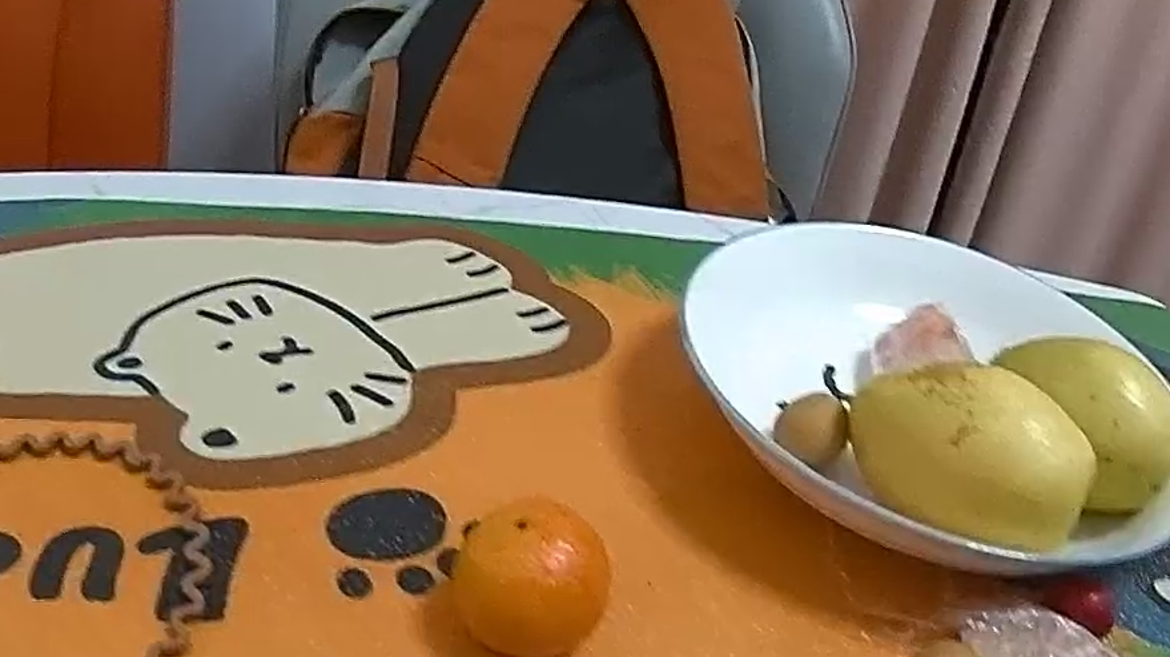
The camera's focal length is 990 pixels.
Operator: Toward which side of the frame must the backpack at [522, 72] be moved to get to the white bowl at [788, 299]? Say left or right.
Robot: Right
Operator: In the photo, is the yellow-green fruit at [965, 450] further right or further left than the orange at [529, 576]?
Robot: Right
Operator: In terms of width, is the orange at [529, 576] larger than 0.02 m? (Y/N)
Robot: Y
Operator: Is the yellow-green fruit at [965, 450] skinnier than 0.02 m? (Y/N)
Robot: N
Operator: Image-space vertical direction of the backpack at [522, 72] relative to the yellow-green fruit at [965, 450]: up or down?
Robot: Up
Operator: From the camera's point of view, does the backpack at [522, 72] need to move closer or farther to get to the orange at [529, 576]?
Robot: Closer
Operator: Which is it for the yellow-green fruit at [965, 450] to reach the backpack at [522, 72]: farther from the camera, or closer to it?
Robot: Farther
